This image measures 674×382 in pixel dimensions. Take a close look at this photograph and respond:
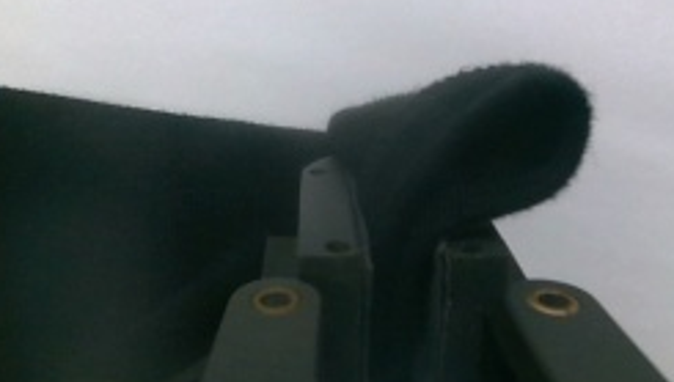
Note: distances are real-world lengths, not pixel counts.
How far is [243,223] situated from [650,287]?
9.6cm

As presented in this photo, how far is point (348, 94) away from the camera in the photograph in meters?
0.169

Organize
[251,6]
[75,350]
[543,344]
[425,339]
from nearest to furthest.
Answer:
1. [543,344]
2. [425,339]
3. [75,350]
4. [251,6]

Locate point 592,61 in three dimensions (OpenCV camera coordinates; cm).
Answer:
(7.3, -3.7, 17.0)

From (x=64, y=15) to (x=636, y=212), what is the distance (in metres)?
0.179

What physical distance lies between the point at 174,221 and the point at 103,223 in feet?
0.056

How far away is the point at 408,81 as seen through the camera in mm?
170

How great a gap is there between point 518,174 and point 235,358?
0.173 feet

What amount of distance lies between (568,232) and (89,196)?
4.64 inches

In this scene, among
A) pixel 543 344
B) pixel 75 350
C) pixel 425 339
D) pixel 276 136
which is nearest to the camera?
pixel 543 344

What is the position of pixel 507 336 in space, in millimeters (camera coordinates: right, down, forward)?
(20, 17, 72)

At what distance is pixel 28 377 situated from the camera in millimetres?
124

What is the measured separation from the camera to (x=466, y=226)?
90 mm

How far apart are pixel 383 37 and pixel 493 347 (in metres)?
0.122

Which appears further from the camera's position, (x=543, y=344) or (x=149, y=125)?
(x=149, y=125)

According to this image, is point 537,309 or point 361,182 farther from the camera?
point 361,182

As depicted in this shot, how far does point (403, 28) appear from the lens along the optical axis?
0.180m

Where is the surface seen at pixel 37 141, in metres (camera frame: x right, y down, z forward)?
(-0.081, -0.013, 0.158)

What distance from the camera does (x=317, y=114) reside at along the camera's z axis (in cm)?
16.6

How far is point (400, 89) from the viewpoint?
0.553 feet

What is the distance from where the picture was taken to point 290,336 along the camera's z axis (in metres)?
0.066

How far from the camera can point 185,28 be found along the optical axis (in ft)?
0.606

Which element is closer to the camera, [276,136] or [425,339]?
[425,339]
